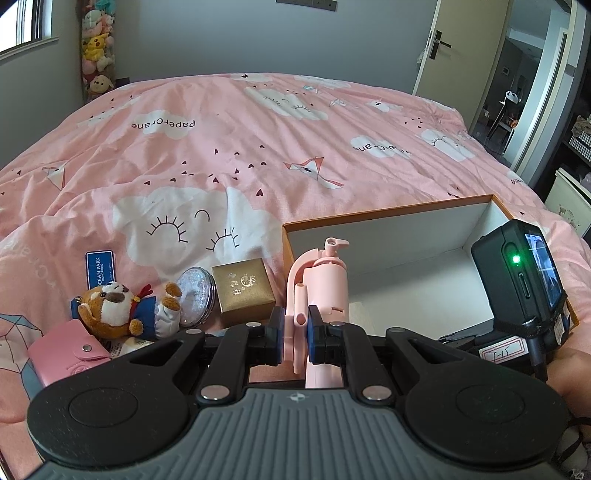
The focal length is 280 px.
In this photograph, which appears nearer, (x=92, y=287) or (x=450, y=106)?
(x=92, y=287)

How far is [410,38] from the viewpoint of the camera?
1.540 m

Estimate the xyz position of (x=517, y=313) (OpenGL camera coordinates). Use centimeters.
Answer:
(11.7, -3.5, -10.9)

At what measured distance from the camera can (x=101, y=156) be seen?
1.437ft

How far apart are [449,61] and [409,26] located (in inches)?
17.10

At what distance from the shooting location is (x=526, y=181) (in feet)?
5.046

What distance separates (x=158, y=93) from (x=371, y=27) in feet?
5.737

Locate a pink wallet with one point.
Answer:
[62, 350]

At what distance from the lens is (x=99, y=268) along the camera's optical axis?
0.274m

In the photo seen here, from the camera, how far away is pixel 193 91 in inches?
25.74

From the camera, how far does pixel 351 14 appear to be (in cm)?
142.7

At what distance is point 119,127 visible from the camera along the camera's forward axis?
1.744 feet

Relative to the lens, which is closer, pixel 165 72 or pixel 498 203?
pixel 498 203

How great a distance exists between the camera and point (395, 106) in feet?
3.359

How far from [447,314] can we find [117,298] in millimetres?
393

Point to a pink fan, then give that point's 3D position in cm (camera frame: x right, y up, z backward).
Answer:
(325,280), at (2.0, -2.3, -19.0)

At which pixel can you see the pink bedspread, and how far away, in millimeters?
[221, 147], 518 millimeters

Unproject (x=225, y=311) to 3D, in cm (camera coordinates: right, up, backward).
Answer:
(-7.2, -6.5, -26.8)

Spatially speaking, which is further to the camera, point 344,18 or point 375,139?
point 344,18

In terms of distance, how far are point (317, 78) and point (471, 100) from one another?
1.759m
